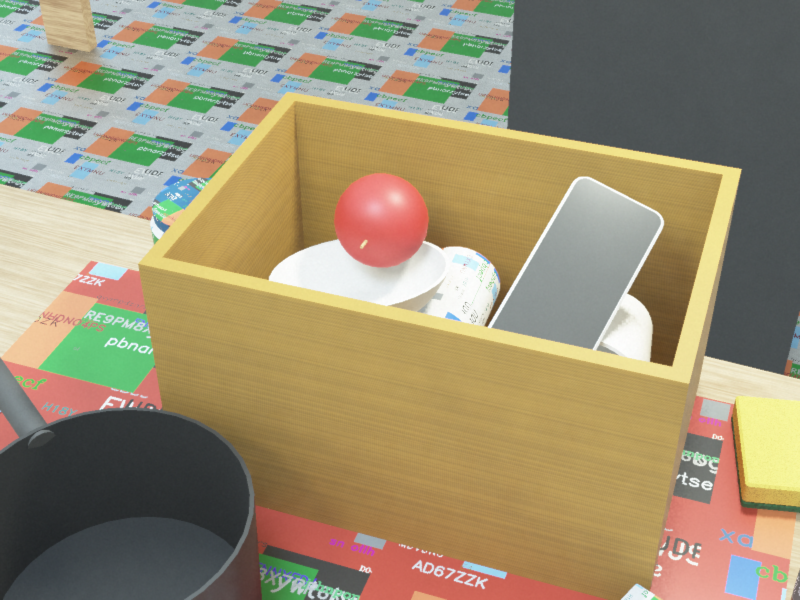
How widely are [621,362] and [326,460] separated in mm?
252

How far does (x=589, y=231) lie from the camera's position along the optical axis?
2.982 ft

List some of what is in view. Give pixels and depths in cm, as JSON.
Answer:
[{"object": "phone", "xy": [580, 267], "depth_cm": 89.8}]

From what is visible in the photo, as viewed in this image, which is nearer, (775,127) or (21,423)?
(21,423)

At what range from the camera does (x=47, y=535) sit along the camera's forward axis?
3.018 ft

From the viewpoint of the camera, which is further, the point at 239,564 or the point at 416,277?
the point at 416,277

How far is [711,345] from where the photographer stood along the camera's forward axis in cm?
230.0

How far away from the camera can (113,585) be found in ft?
2.95

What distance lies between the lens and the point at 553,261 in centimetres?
90.0

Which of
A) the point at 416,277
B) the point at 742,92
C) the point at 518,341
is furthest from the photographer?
the point at 742,92

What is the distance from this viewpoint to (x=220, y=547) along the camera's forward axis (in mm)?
927

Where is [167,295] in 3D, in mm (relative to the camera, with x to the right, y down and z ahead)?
(-163, -3, 857)

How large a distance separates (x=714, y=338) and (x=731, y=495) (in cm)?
135.8

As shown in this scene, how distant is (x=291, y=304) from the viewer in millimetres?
822

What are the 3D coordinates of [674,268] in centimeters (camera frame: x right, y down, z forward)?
(22.5, -2.6, 100.1)

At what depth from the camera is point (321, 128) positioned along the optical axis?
103.6 cm

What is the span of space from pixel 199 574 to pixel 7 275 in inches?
17.51

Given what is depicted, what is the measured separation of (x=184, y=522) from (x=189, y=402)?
0.327ft
